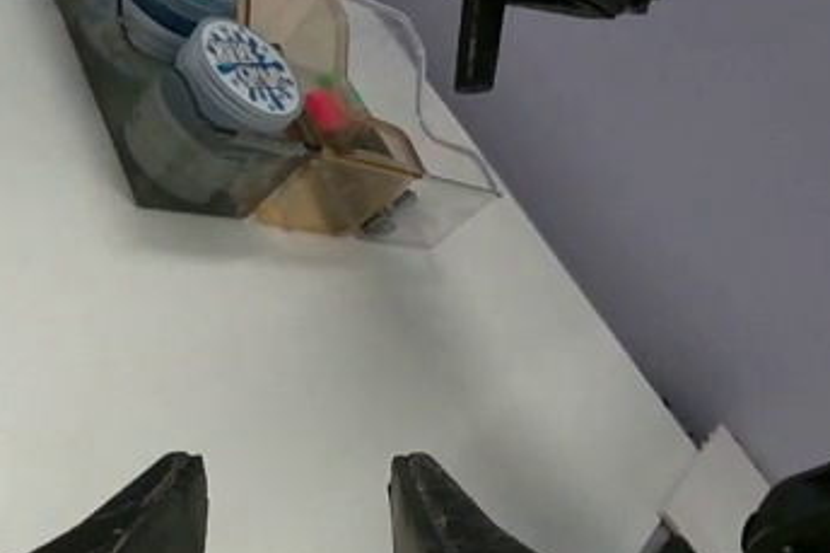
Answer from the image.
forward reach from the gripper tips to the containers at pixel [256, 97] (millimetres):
298
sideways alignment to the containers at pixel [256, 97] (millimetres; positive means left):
29
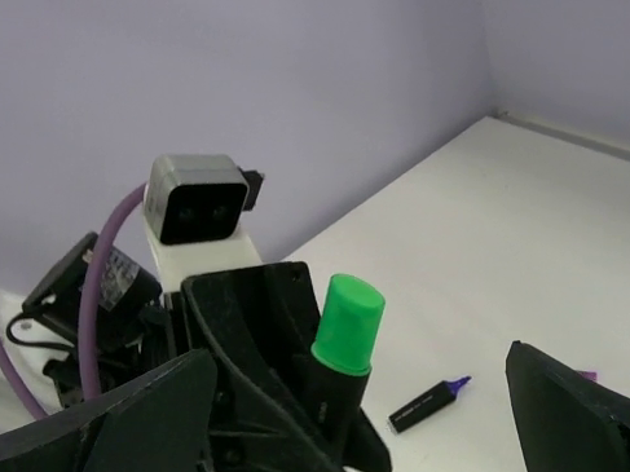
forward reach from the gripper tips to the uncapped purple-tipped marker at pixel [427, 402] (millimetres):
179
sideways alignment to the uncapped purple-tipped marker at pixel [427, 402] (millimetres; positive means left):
-59
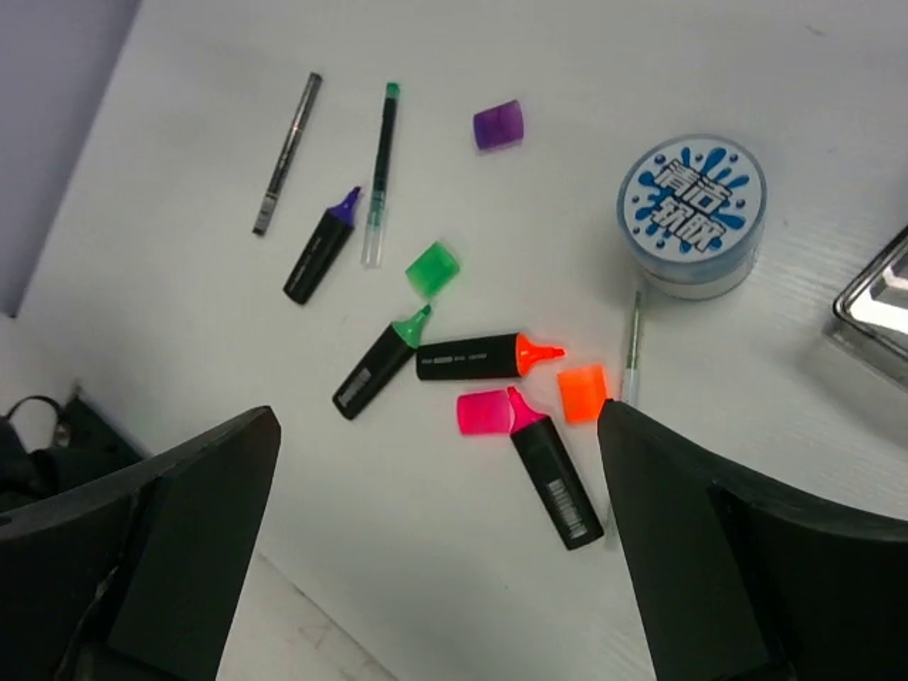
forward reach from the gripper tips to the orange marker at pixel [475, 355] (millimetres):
137
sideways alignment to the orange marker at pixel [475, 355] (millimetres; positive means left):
-18
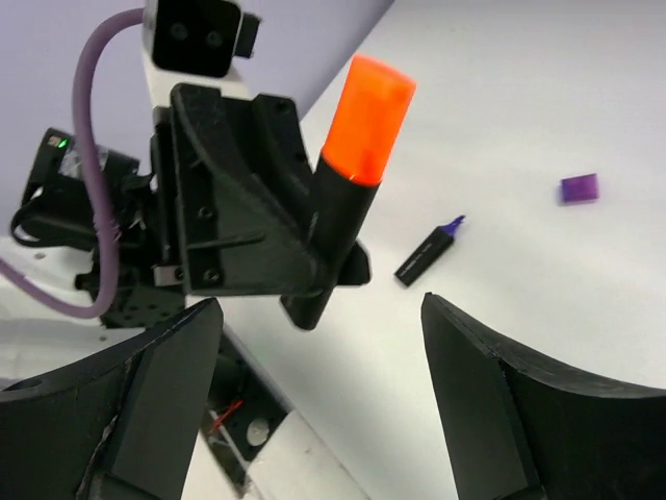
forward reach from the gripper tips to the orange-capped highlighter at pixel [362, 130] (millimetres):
30
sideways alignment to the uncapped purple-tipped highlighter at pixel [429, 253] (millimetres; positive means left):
-108
